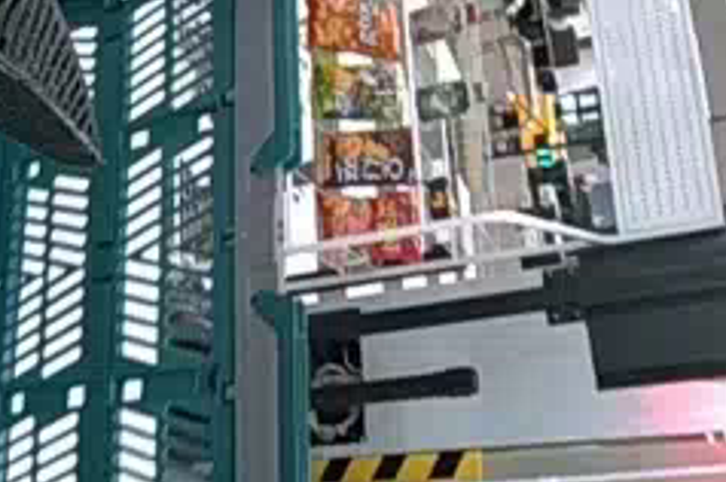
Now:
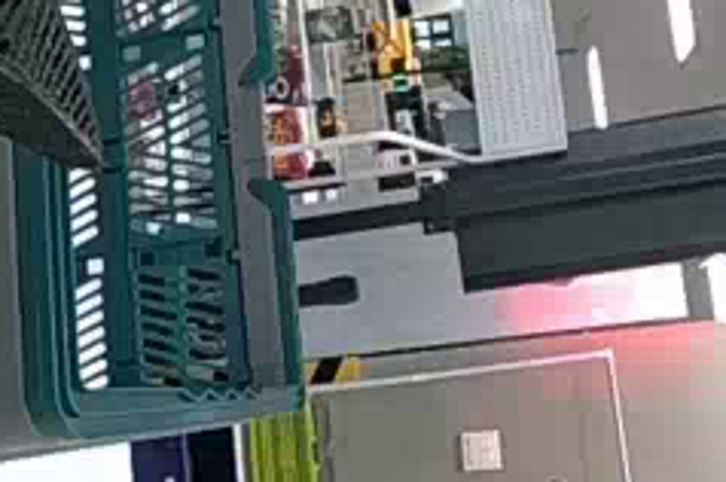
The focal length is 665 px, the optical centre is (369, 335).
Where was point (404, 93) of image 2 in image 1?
[547, 167]
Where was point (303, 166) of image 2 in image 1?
[417, 249]
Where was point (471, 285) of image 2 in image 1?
[605, 382]
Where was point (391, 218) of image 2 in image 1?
[509, 306]
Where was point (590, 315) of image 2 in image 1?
out of view
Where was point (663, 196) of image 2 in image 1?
out of view
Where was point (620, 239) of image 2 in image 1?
out of view
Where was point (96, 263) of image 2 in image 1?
[76, 394]
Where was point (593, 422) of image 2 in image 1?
out of view
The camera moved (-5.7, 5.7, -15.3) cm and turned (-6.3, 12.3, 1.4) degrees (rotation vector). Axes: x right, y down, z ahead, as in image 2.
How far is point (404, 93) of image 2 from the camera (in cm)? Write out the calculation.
In image 1: (547, 167)
Lens distortion: small
Corrected for the turn = (547, 167) rotated by (6.3, -12.3, -1.4) degrees = (399, 91)
Disparity in x = 399 - 404 = -5 px, too small to triangulate
Depth by eye ≈ 787.3 cm
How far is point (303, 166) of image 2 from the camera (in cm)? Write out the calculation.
In image 1: (417, 249)
Lens distortion: small
Corrected for the turn = (417, 249) rotated by (6.3, -12.3, -1.4) degrees = (270, 173)
Disparity in x = 270 - 303 = -33 px
Pixels from centre = 270 - 369 = -99 px
Depth = (focal length · move right - pixels from centre · move ahead) / disparity = (665 · (-5.7) - (-99) · (-15.3)) / (-33) = (-3790.5 - 1514.7) / (-33) = -5305.2 / (-33) = 160.8 cm
